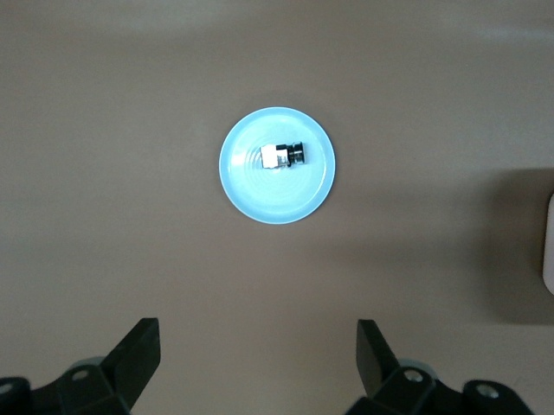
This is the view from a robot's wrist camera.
The breadth of the light blue plate is about 184 mm.
From the viewpoint of this photo, the light blue plate is 551 mm away.
